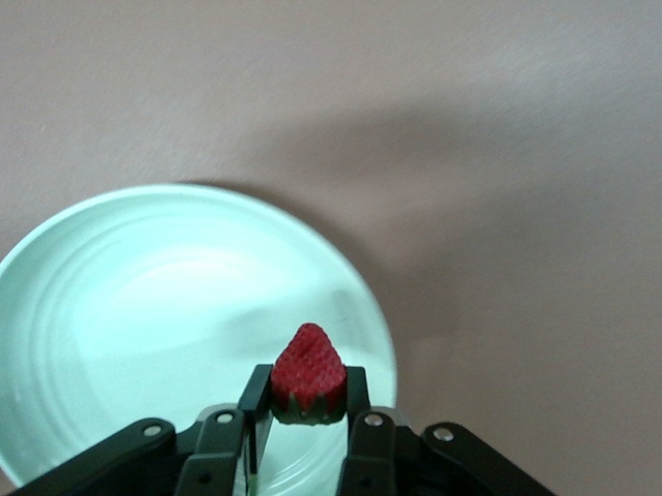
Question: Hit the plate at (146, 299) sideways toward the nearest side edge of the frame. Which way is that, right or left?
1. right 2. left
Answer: 2.

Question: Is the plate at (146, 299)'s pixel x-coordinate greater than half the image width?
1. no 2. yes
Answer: 1.

